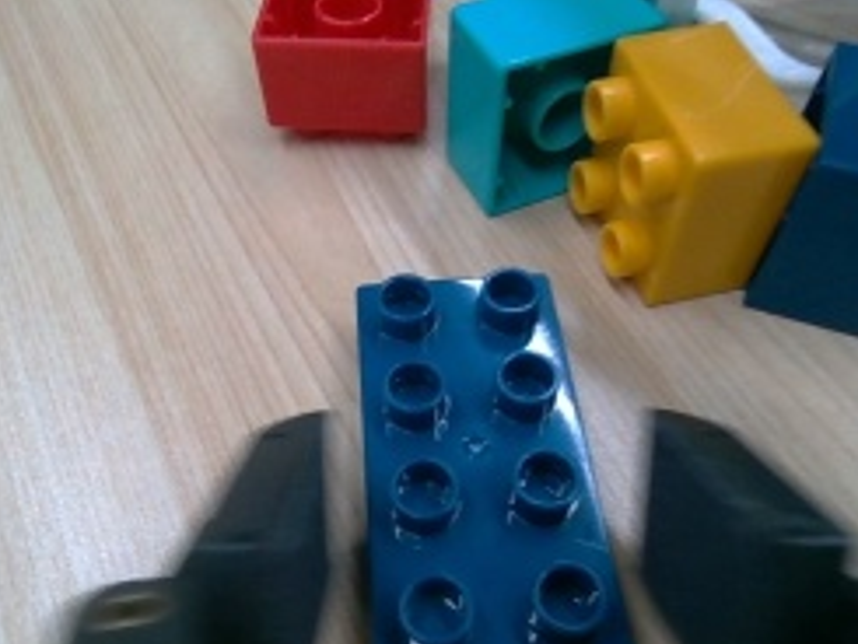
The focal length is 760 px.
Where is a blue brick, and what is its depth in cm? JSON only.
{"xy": [495, 596], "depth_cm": 8.5}
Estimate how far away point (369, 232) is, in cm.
14.2
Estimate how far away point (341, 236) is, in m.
0.142
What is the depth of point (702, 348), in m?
0.128
